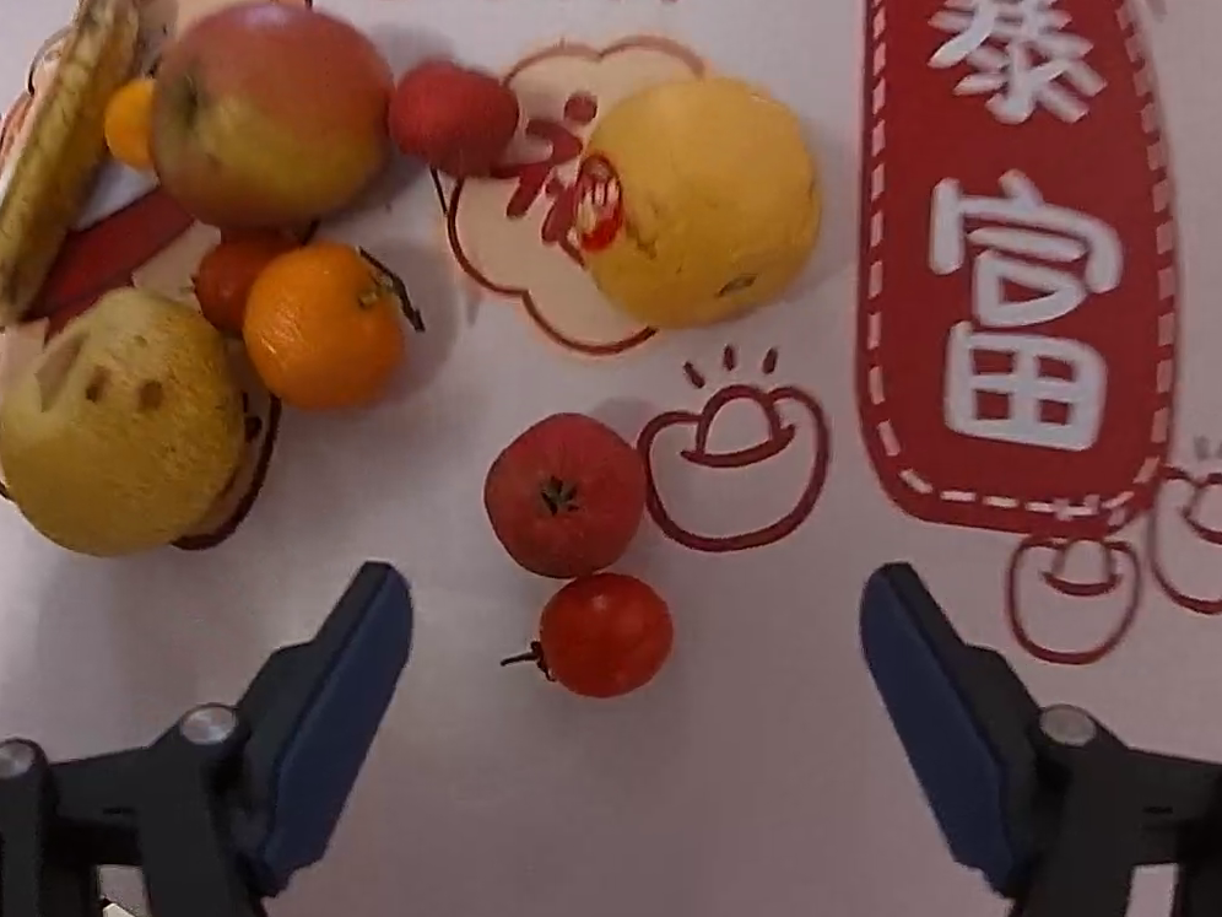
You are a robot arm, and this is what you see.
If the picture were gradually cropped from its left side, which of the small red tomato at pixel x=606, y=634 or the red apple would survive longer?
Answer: the small red tomato
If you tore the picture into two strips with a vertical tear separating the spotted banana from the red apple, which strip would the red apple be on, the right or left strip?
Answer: right
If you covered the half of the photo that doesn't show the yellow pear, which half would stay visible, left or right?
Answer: left
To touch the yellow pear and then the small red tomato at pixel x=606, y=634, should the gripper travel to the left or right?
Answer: right
